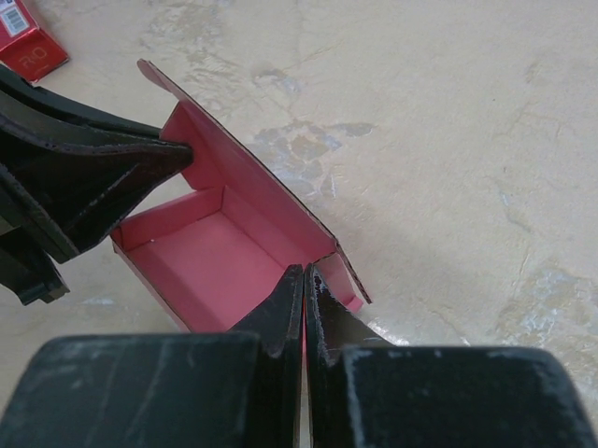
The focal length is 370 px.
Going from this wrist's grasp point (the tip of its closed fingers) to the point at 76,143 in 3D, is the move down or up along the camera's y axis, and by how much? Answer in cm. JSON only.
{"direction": "up", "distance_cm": 5.1}

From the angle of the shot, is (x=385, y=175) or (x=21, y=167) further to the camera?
(x=385, y=175)

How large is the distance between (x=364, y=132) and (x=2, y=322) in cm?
30.1

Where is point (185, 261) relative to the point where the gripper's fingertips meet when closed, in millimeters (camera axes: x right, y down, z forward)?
(-71, 1, 71)

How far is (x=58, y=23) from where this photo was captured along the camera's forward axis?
412mm

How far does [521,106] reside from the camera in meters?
0.266

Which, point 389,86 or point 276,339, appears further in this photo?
point 389,86

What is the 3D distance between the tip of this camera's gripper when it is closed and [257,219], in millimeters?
88

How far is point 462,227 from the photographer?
0.775 feet

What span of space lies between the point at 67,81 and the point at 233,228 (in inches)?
10.77

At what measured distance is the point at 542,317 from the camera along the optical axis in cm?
20.6

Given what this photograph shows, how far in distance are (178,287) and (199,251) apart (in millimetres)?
27

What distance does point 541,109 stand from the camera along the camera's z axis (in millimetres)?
262

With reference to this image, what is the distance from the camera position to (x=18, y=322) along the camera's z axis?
0.261 metres

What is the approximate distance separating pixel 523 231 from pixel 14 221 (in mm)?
259

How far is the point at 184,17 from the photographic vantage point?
37.9 cm

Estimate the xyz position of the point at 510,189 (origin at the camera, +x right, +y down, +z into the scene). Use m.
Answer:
(0.135, -0.027, 0.242)

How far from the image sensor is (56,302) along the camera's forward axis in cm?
26.3

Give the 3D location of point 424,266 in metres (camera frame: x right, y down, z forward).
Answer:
(0.074, 0.023, 0.230)

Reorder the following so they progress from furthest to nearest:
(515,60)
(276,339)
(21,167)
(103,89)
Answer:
1. (103,89)
2. (515,60)
3. (21,167)
4. (276,339)

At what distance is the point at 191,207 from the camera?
22.8cm

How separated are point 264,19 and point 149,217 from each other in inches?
9.83

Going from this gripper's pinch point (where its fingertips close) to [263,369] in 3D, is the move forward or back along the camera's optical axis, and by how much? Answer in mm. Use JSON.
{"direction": "back", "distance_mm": 107}

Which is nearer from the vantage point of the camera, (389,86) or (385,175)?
(385,175)

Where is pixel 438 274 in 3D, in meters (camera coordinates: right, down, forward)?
(0.082, 0.028, 0.226)

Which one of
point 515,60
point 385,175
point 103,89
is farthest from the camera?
point 103,89

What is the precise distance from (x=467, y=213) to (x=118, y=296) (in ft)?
0.805
